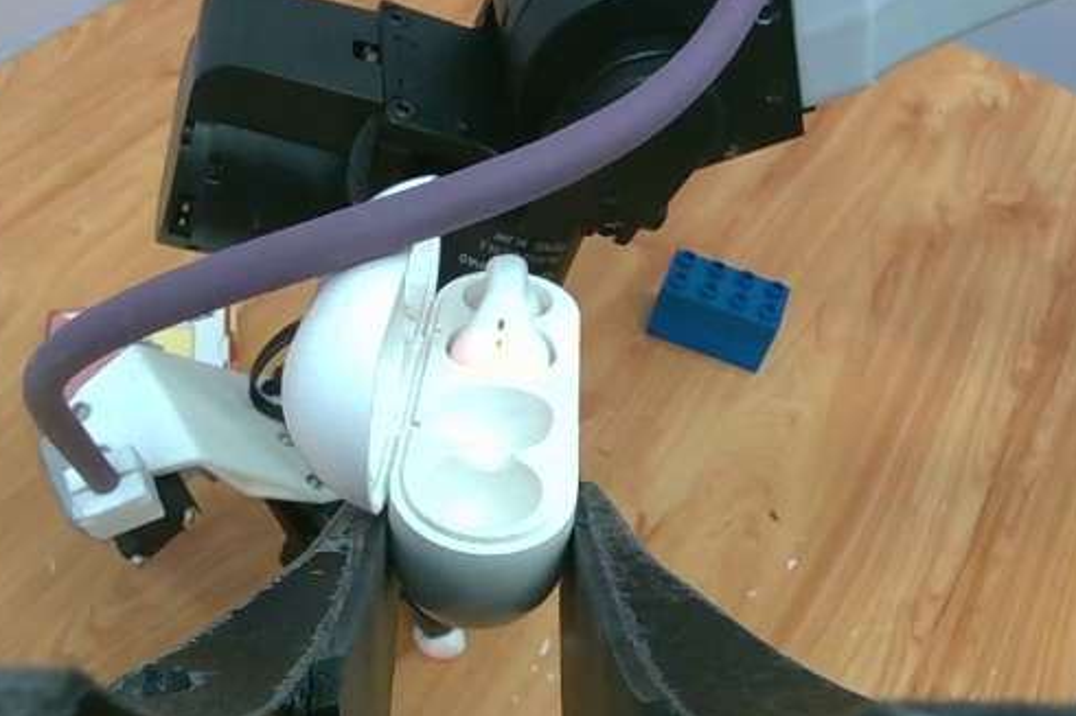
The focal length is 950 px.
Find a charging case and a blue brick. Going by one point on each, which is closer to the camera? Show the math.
Charging case: at (439, 441), depth: about 12.1 cm
Blue brick: at (717, 312), depth: about 48.9 cm
Depths: 12.1 < 48.9
Answer: charging case
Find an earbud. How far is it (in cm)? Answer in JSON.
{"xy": [498, 344], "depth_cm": 13.1}
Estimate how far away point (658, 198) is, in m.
0.23
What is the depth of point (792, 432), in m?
0.49
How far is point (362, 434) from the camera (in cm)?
10.8
